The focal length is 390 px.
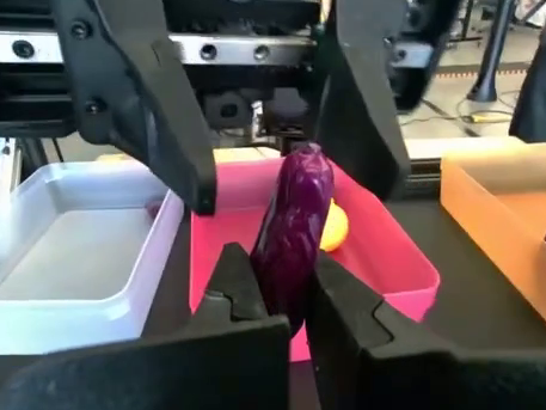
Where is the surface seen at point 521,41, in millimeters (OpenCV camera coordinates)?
(2419, -1596, 3873)

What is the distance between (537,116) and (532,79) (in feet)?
0.488

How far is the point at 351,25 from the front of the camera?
0.415ft

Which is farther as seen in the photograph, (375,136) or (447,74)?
(447,74)

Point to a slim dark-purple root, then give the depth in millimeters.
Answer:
[293,226], 98 millimeters

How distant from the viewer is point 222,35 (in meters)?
0.133

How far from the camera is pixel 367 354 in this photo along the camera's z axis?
6.7cm

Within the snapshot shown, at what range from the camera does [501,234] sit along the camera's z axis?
396 millimetres

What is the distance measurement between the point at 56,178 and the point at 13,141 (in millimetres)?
69

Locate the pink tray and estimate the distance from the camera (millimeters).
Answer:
(400, 274), 350 millimeters

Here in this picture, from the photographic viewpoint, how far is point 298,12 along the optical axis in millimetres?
140

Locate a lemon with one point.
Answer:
(331, 227)

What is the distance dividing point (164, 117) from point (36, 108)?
67 mm

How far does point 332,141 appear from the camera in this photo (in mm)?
141

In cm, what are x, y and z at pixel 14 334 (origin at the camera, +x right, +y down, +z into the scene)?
(-21.0, 10.5, 30.4)

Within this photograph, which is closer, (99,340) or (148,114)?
(148,114)

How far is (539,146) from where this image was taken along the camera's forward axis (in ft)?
1.732

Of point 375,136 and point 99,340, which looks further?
point 99,340

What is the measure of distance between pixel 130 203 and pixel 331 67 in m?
0.455

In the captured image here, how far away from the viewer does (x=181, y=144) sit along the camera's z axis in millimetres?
97
